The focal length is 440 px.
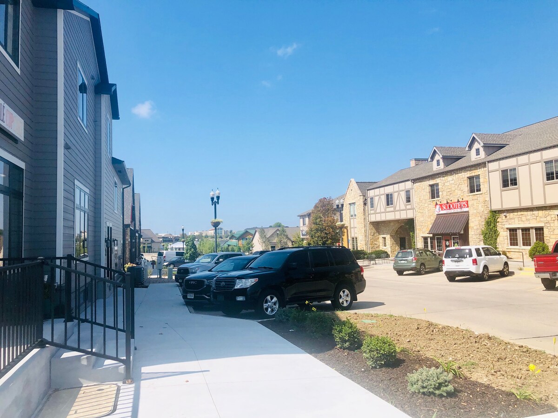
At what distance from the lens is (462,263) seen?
21891 mm

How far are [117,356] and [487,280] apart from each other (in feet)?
68.6

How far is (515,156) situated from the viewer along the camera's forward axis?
2847 cm

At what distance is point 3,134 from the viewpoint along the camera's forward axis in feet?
23.6

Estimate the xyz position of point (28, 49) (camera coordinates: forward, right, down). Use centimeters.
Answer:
(857, -491, -312)

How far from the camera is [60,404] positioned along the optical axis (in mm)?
5039

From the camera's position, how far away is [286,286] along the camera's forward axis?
11641mm

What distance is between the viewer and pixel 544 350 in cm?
756

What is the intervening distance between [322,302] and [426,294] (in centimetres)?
545

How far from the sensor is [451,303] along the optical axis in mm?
14055

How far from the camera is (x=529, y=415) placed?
15.3 feet

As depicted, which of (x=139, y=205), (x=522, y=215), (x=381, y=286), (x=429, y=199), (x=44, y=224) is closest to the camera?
(x=44, y=224)

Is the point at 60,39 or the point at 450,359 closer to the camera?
the point at 450,359

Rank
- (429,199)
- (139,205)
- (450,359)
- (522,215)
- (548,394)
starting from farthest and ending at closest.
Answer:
(139,205) → (429,199) → (522,215) → (450,359) → (548,394)

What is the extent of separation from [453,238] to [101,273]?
28.2 metres

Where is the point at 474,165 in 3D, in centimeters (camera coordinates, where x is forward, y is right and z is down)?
(3209, 1433, -322)

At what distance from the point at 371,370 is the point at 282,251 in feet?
22.1

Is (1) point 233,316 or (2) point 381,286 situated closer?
(1) point 233,316

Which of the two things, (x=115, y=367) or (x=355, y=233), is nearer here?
(x=115, y=367)

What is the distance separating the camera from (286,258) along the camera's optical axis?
39.7 feet

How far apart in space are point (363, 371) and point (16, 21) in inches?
333

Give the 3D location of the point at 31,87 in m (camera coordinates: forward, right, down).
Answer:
(8.78, -4.96, -2.44)

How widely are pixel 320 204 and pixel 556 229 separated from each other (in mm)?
24558
